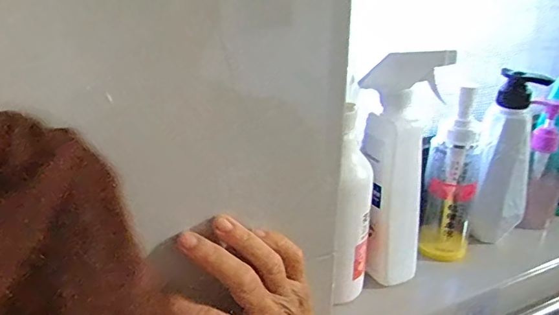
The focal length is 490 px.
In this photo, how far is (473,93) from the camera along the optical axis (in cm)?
49.9

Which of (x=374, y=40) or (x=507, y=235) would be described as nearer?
(x=507, y=235)

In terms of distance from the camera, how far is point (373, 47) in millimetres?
715

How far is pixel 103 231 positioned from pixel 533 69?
2.323 feet

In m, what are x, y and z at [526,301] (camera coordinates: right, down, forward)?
(0.292, 0.170, 0.574)

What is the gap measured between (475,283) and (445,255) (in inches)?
1.80

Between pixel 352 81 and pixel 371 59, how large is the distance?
0.327 metres

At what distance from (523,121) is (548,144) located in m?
0.097

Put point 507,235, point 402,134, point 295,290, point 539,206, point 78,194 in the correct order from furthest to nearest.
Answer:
point 539,206, point 507,235, point 402,134, point 295,290, point 78,194

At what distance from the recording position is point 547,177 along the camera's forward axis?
62.9 cm

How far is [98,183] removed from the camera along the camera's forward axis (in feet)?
0.885

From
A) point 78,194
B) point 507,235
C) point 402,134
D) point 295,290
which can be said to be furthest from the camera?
point 507,235

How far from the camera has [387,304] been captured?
1.651 ft

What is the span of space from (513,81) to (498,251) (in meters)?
0.202

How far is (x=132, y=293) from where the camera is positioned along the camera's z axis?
0.280 m

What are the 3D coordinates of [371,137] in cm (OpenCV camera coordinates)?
(9.1, -2.0, 48.4)

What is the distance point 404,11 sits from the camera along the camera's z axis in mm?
596

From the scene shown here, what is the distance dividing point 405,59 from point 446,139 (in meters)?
0.120

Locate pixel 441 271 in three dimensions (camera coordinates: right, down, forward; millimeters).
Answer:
(182, 129, 547)

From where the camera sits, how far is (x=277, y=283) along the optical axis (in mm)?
335

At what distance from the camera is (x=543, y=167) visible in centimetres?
62.3

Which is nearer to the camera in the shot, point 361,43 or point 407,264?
point 407,264
